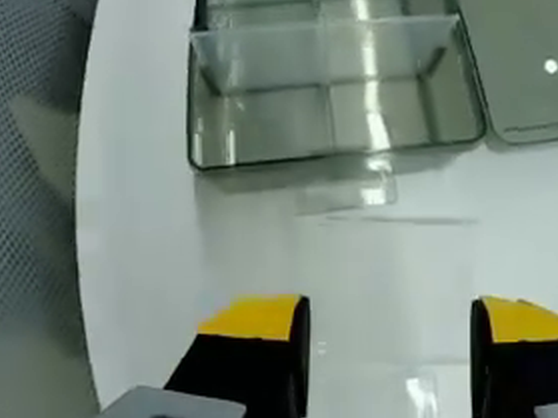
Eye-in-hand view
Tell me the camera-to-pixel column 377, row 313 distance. 183 mm.
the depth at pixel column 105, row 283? 197 mm.
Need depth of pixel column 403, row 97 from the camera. 196 mm.
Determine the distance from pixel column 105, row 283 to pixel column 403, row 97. 175 mm.
